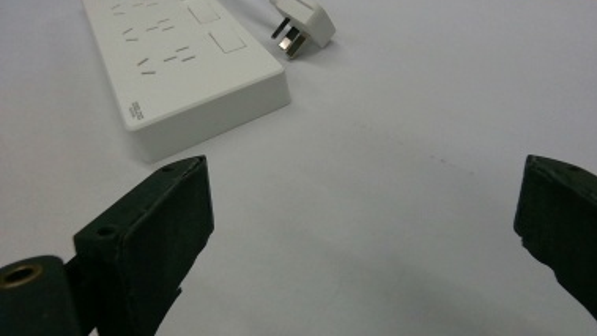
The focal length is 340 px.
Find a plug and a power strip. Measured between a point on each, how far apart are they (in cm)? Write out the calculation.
Plug: at (307, 18), depth ≈ 21.7 cm
Power strip: at (197, 78), depth ≈ 18.6 cm
Offset in the image plane ≈ 7.3 cm
Depth offset = 21.7 - 18.6 = 3.1 cm
Straight-line distance = √(offset in the image plane² + depth offset²) = √(7.3² + 3.1²) = 7.9 cm
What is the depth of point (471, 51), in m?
0.24
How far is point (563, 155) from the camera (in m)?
0.17
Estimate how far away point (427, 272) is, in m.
0.13
